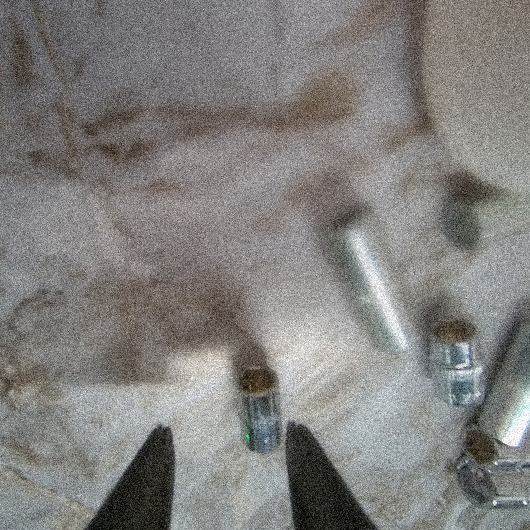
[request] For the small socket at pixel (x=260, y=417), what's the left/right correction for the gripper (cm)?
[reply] Right by 1.0 cm
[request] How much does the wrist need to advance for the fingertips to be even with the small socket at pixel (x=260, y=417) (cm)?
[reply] 1.1 cm
